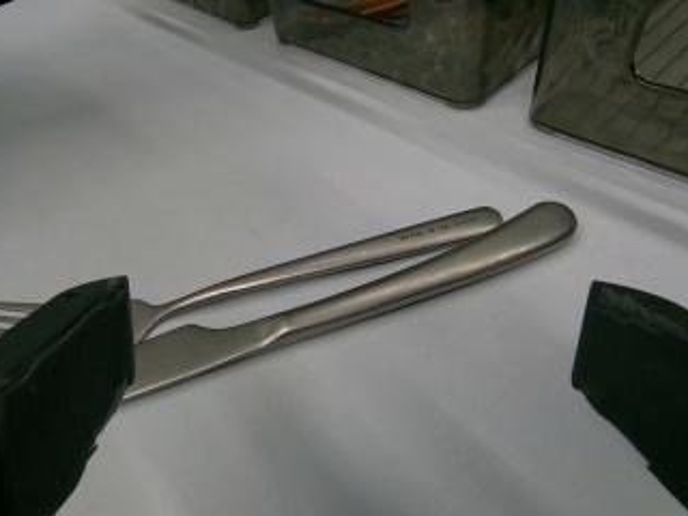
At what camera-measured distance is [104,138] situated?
25.5 cm

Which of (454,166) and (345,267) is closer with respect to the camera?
(345,267)

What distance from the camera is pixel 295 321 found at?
0.513 feet

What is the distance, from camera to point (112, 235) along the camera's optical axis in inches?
7.91

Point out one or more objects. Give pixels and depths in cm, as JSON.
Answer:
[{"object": "fork", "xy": [323, 263], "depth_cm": 17.1}]

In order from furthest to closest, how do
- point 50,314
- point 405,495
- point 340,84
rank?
point 340,84 → point 405,495 → point 50,314

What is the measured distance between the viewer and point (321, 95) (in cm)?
24.5

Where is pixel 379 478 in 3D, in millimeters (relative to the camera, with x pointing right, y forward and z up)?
(9, 124, -58)

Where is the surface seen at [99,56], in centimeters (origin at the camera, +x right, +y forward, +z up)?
(-17.9, 32.7, 14.8)

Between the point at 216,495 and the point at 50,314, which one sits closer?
the point at 50,314

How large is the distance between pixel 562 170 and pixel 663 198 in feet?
0.11

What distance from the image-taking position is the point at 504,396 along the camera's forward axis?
0.437ft

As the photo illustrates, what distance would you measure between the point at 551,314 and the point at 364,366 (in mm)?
59

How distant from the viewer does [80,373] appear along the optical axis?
0.06m

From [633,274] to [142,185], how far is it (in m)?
0.20

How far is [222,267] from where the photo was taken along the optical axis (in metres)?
0.18

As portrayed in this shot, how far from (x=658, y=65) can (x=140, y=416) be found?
25.6 centimetres

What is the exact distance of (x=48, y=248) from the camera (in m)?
0.20
